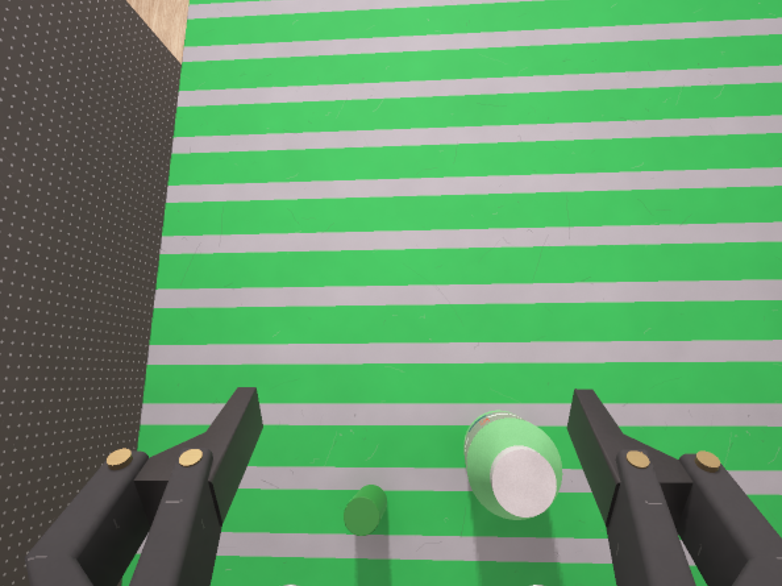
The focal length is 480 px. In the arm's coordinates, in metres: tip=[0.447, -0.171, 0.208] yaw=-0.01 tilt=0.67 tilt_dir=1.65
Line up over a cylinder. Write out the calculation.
Cylinder: at (365, 510)
Spot straight below the gripper: (439, 390)
Offset right in the picture ≈ -0.046 m
Offset up in the picture ≈ -0.073 m
Picture right, in the arm's axes = (cos(yaw), sin(yaw)) = (cos(-0.01), sin(-0.01)) = (1.000, -0.010)
Picture up, in the arm's axes = (-sin(yaw), cos(yaw)) = (0.010, 1.000)
Move = offset right × picture right + offset up × picture up = -0.046 × (1.000, -0.010) + (-0.073) × (0.010, 1.000) = (-0.047, -0.073) m
Target = tip + move = (0.447, -0.171) + (-0.047, -0.073) = (0.400, -0.244) m
Distance to move = √((-0.047)² + (-0.073)²) = 0.087 m
Lined up before the move (within 0.02 m)? 0.087 ≥ 0.02, so no
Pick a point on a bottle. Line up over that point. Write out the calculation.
Bottle: at (512, 465)
Spot straight below the gripper: (439, 390)
Offset right in the picture ≈ 0.038 m
Offset up in the picture ≈ -0.033 m
Picture right, in the arm's axes = (cos(yaw), sin(yaw)) = (cos(-0.01), sin(-0.01)) = (1.000, -0.010)
Picture up, in the arm's axes = (-sin(yaw), cos(yaw)) = (0.010, 1.000)
Move = offset right × picture right + offset up × picture up = 0.038 × (1.000, -0.010) + (-0.033) × (0.010, 1.000) = (0.038, -0.033) m
Target = tip + move = (0.447, -0.171) + (0.038, -0.033) = (0.485, -0.204) m
Distance to move = √(0.038² + (-0.033)²) = 0.050 m
Lined up before the move (within 0.02 m)? 0.050 ≥ 0.02, so no
